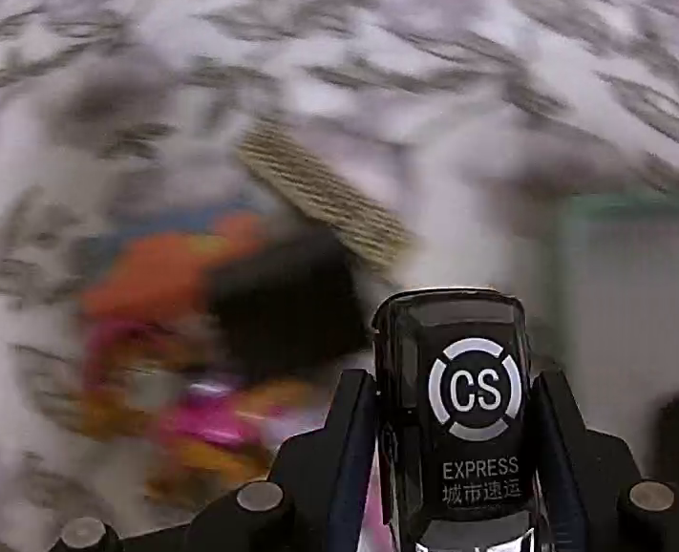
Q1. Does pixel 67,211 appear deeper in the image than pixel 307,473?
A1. Yep.

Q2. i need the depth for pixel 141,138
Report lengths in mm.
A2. 253

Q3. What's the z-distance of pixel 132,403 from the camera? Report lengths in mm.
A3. 181

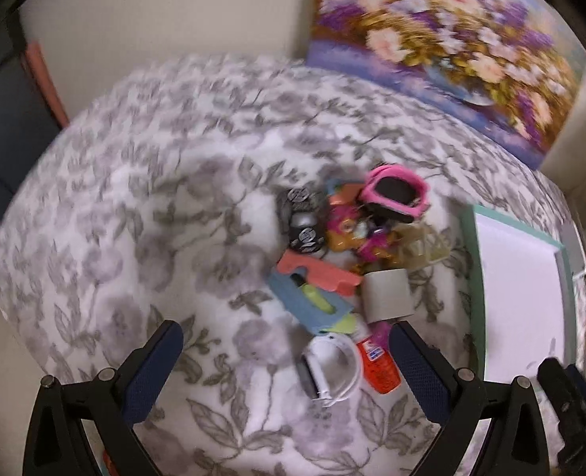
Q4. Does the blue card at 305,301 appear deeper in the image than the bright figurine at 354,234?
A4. Nope.

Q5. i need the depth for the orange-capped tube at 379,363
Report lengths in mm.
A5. 166

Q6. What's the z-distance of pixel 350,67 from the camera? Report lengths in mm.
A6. 388

